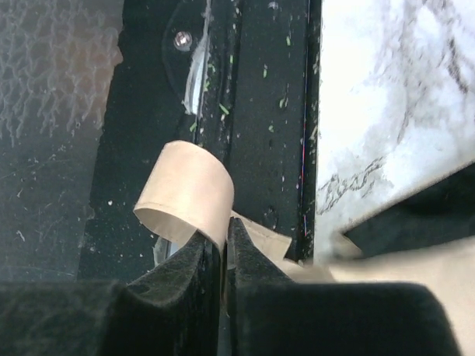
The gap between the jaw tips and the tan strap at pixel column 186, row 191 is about 30 millimetres.
